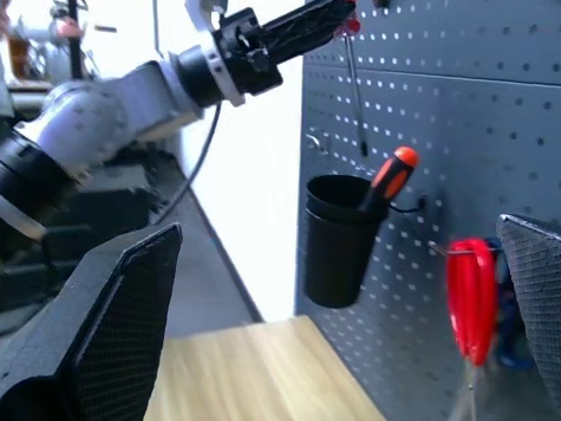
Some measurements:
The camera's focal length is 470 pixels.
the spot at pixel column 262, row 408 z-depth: 55 centimetres
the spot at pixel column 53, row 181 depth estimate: 33 centimetres
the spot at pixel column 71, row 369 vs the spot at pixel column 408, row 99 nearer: the spot at pixel column 71, row 369
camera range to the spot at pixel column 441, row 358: 45 centimetres
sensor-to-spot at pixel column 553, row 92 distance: 29 centimetres
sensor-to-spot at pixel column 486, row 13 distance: 34 centimetres
